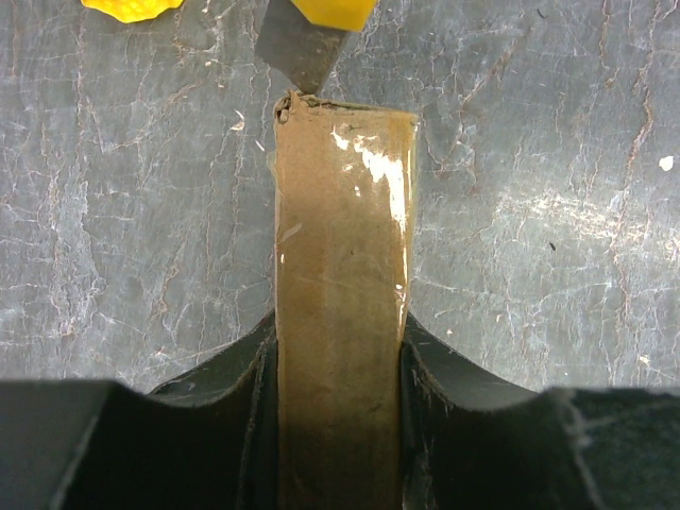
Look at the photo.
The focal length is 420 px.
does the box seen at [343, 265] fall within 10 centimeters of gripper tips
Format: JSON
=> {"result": true}
